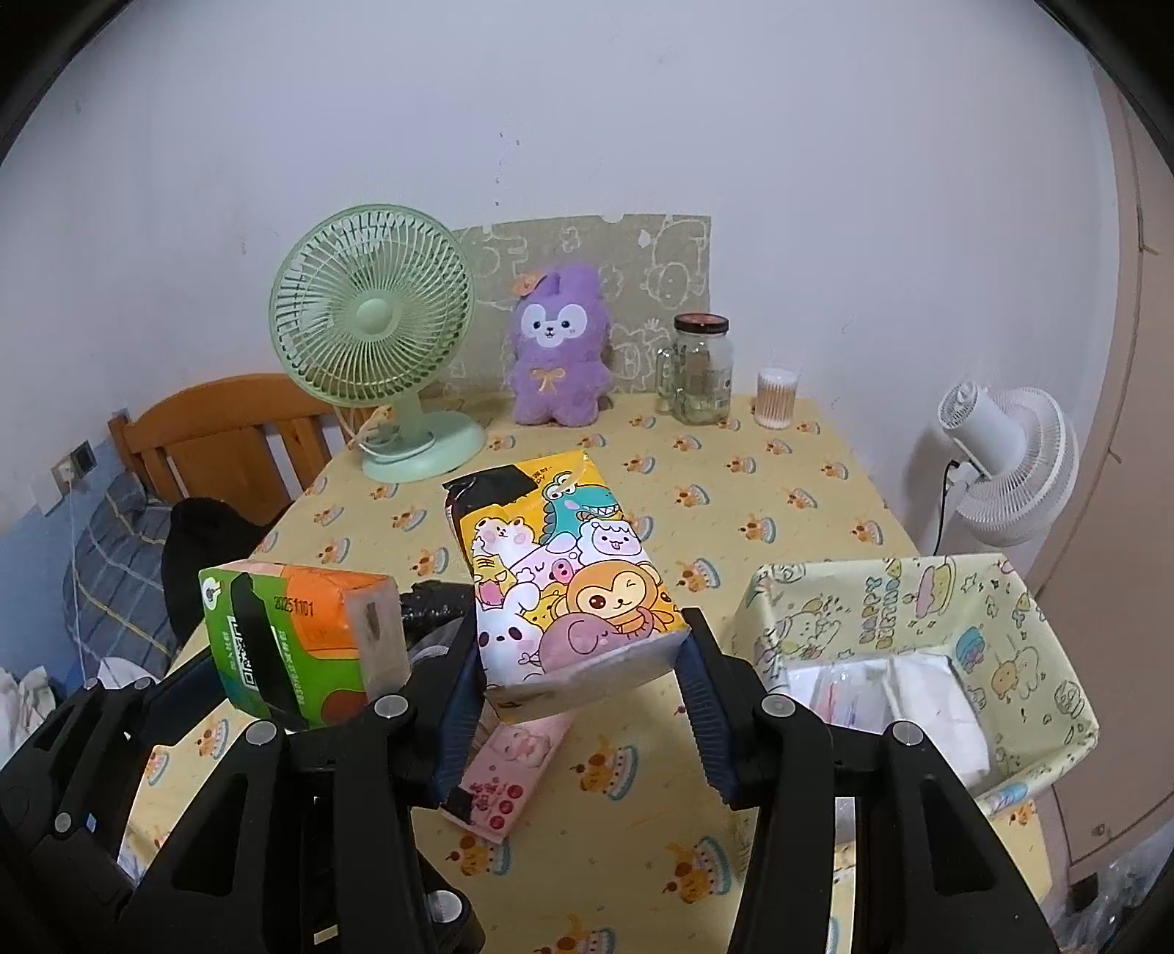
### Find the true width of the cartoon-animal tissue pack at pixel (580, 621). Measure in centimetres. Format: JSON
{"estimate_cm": 4.4}

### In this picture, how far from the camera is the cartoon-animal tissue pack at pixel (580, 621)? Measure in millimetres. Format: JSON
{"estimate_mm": 101}

